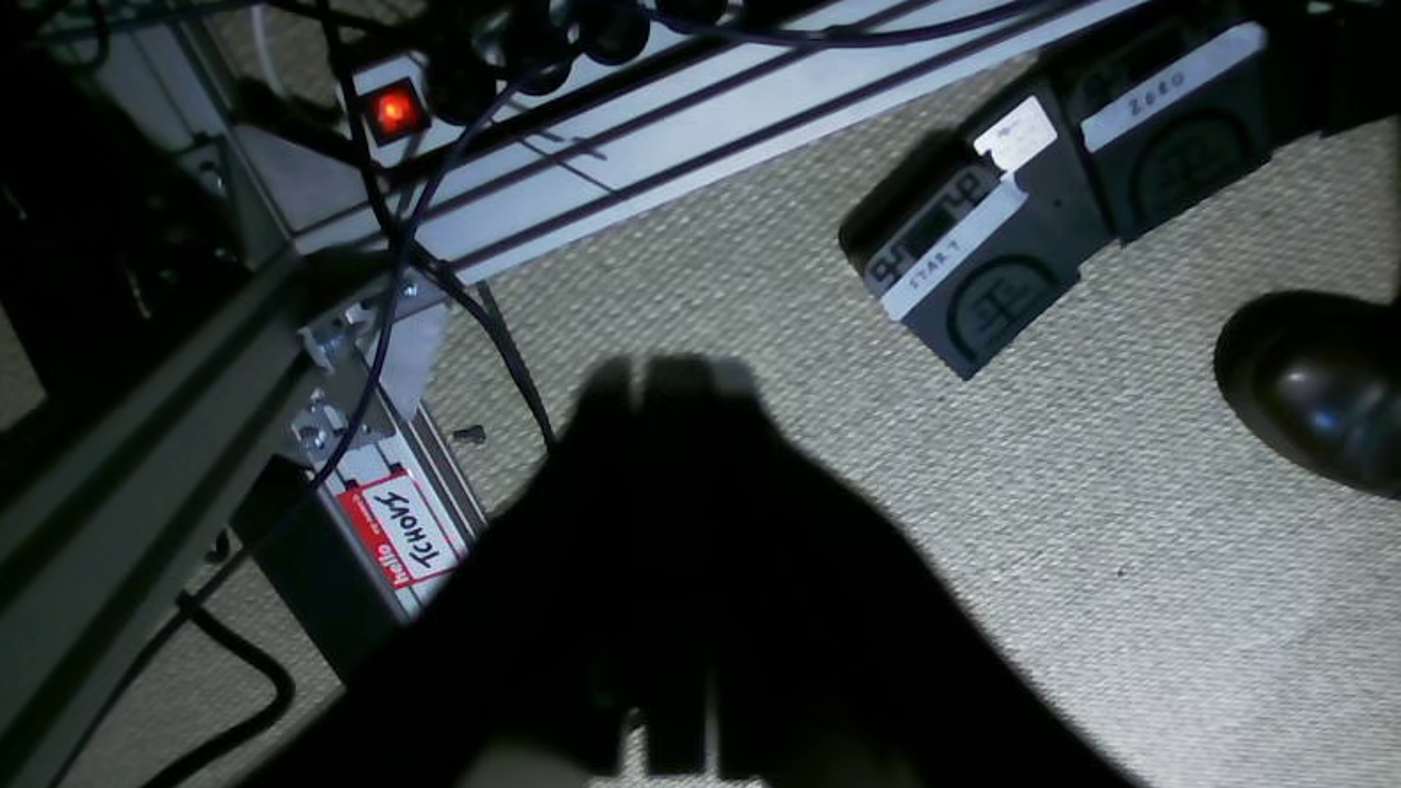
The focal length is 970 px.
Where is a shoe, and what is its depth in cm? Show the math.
Location: (1348, 390)
Edge pixels: (1333, 480), (1379, 307)
Size in pixels = √((1379 - 1333)² + (480 - 307)²) = 179 px
True size ≈ 10.0 cm
Depth = focal length × true size / size in pixels = 970 × 10.0 / 179 = 54.2 cm
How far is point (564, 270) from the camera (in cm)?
51.2
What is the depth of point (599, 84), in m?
0.438
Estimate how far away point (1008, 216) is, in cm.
50.1
